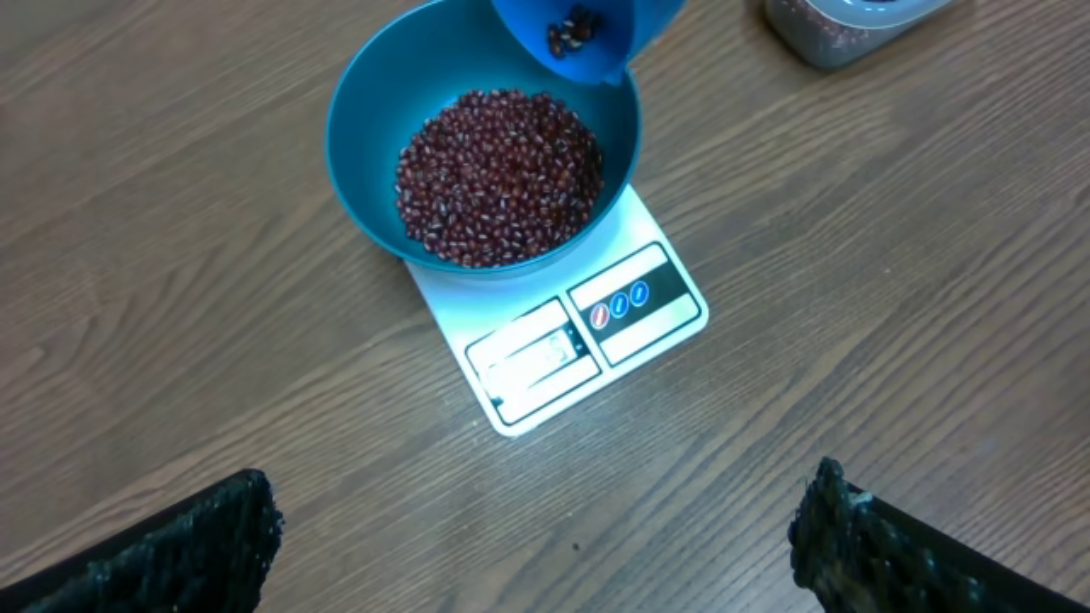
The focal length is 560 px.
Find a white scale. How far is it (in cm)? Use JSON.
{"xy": [550, 331], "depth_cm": 34.3}
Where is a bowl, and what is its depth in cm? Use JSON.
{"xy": [448, 51], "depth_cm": 33.6}
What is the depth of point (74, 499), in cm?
34.9
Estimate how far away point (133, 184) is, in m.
0.408
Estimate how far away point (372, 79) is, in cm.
31.5
